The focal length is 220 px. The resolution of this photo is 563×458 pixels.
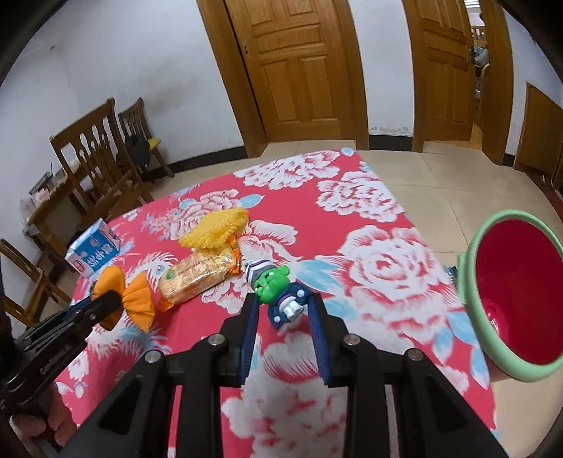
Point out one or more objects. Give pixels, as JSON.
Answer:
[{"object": "yellow foam net", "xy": [215, 229]}, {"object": "clear snack packet", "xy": [201, 273]}]

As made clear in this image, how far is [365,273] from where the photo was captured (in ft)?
0.600

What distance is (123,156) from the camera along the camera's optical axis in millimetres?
864

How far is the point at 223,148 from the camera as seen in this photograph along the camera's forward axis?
170.8 cm

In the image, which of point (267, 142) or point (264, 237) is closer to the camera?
point (264, 237)

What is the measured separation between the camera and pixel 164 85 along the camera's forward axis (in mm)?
1246

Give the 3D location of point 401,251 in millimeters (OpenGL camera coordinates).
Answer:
(116, -7, -188)

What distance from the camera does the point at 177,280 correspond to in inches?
7.88

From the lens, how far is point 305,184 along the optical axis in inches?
11.70

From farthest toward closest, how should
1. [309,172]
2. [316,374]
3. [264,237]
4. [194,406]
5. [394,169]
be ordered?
[394,169] > [309,172] > [264,237] > [316,374] > [194,406]

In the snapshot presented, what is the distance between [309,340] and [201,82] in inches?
72.00

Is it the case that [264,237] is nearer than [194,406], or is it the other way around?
[194,406]

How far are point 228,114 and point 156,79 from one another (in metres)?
0.786

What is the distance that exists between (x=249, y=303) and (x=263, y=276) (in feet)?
0.071

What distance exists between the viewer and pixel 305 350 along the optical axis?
0.496 feet

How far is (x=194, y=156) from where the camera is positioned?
5.929ft

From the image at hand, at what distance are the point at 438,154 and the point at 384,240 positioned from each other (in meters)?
1.682

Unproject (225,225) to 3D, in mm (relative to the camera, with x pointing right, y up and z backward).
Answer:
(-63, 21, -233)
